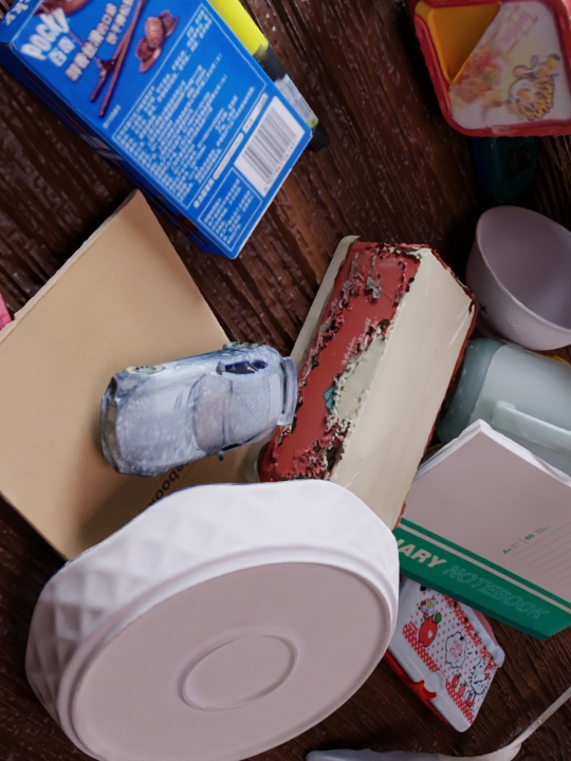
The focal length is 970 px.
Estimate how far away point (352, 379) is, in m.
0.54
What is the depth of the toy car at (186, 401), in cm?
50.2
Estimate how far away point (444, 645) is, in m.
0.75
